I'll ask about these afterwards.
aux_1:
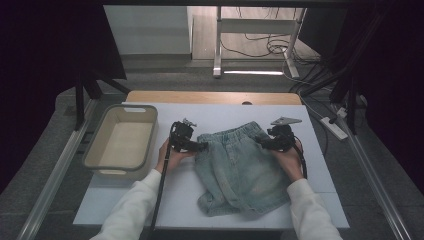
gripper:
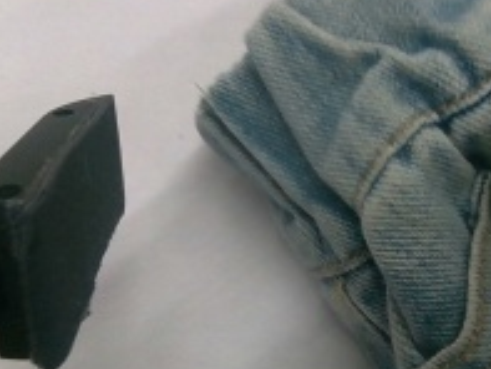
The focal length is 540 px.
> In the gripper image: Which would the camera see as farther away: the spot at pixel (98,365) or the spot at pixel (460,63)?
the spot at pixel (98,365)
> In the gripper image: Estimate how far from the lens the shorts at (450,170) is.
8.7cm
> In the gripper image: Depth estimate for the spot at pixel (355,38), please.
9.1cm
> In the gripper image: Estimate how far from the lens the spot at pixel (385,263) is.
8.8cm
